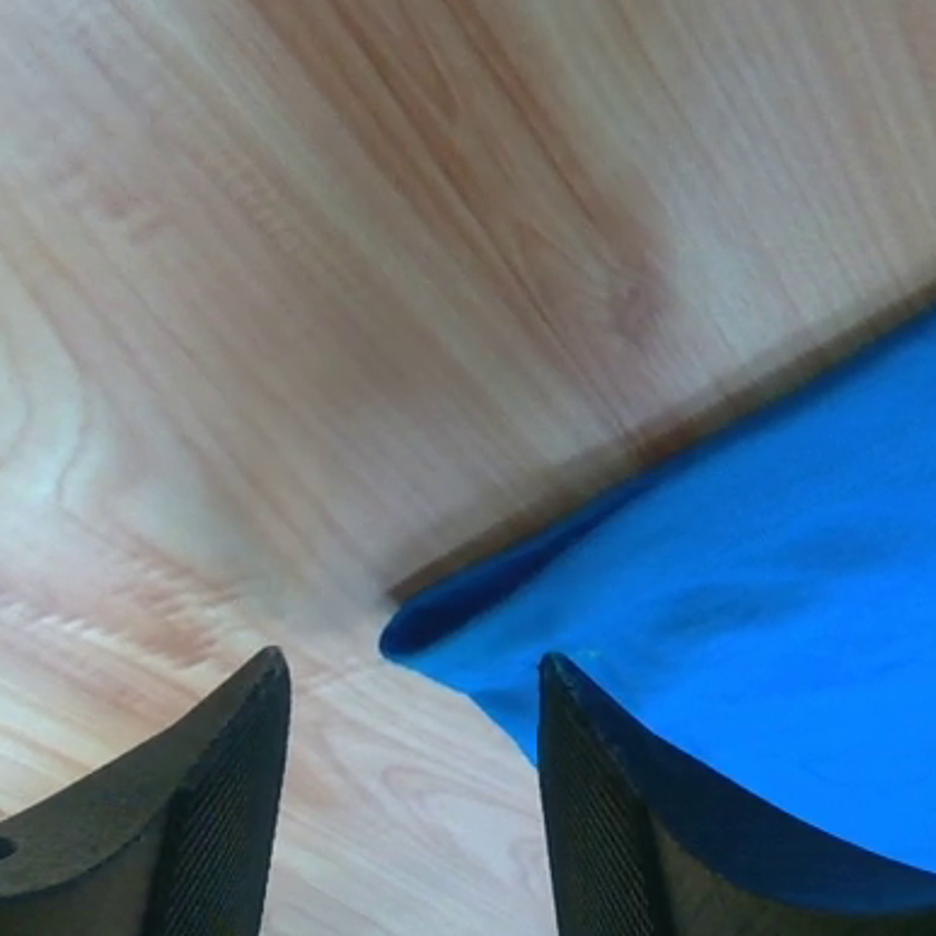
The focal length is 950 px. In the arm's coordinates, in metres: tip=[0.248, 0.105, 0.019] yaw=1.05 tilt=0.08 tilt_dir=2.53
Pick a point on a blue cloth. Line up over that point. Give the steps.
Blue cloth: pixel (888, 601)
Spot straight below the gripper: (411, 639)
Offset right in the picture ≈ 0.076 m
Offset up in the picture ≈ 0.009 m
Picture right, in the arm's axes = (cos(yaw), sin(yaw)) = (cos(1.05), sin(1.05)) = (0.498, 0.867)
Picture up, in the arm's axes = (-sin(yaw), cos(yaw)) = (-0.867, 0.498)
Move = offset right × picture right + offset up × picture up = 0.076 × (0.498, 0.867) + 0.009 × (-0.867, 0.498) = (0.030, 0.070) m
Target = tip + move = (0.248, 0.105) + (0.030, 0.070) = (0.278, 0.175) m
Distance to move = √(0.030² + 0.070²) = 0.076 m
Lined up already (within 0.02 m)? 0.076 ≥ 0.02, so no
